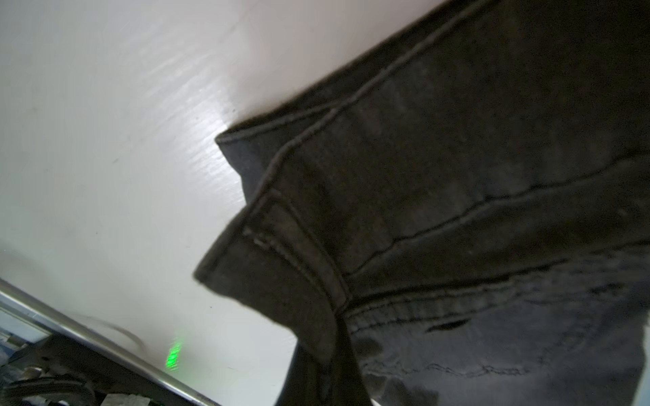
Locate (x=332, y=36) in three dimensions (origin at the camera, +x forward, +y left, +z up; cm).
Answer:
(8.7, -0.3, 6.0)

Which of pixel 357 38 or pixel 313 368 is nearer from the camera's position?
pixel 313 368

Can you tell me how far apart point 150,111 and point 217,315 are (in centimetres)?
13.7

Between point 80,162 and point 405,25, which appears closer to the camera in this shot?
point 405,25

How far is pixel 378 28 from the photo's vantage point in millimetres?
86

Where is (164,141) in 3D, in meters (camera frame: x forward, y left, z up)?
(0.106, 0.075, 0.026)

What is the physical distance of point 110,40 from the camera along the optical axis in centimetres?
8.7

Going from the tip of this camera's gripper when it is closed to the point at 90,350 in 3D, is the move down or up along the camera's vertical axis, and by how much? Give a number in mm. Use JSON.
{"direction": "down", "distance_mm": 61}

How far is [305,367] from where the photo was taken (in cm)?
6.7

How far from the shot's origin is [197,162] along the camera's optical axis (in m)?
0.111

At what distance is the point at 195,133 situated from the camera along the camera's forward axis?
0.343ft

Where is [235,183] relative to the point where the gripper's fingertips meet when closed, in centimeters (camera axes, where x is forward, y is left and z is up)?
(2.3, 4.5, 6.0)

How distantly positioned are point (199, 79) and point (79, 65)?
46 mm

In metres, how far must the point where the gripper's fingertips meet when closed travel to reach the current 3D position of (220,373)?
0.184

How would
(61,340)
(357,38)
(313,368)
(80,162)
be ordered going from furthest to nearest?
(61,340) → (80,162) → (357,38) → (313,368)

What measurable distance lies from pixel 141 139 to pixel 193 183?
2.8 cm

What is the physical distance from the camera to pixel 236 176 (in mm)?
115

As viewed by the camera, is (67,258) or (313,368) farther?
(67,258)

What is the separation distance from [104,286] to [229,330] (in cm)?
8.9

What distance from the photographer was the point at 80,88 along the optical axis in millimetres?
94

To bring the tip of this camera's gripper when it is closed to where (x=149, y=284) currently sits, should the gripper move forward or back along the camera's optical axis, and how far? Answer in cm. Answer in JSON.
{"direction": "forward", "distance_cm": 5.8}

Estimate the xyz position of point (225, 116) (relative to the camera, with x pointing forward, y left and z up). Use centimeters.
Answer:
(10.1, 4.4, 3.6)

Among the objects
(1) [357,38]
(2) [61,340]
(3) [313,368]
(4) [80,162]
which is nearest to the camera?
(3) [313,368]

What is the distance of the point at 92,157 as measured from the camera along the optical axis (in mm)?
109

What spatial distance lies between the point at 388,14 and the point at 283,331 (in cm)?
19.8

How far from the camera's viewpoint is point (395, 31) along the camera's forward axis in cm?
8.6
